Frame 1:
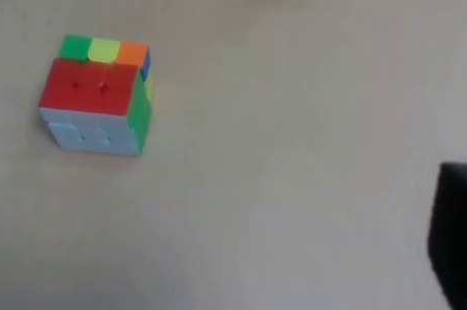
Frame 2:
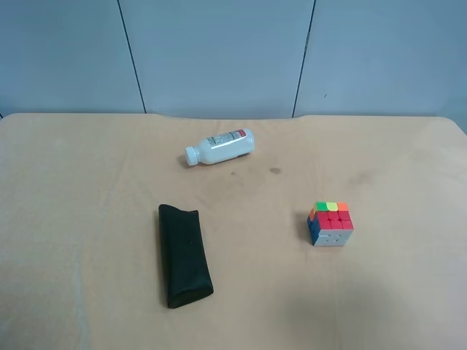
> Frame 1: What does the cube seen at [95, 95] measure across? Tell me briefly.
From the image, the width of the cube seen at [95, 95] is estimated at 7.0 centimeters.
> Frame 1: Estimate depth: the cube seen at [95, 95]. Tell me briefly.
The cube seen at [95, 95] appears at a camera distance of 37.2 centimeters.
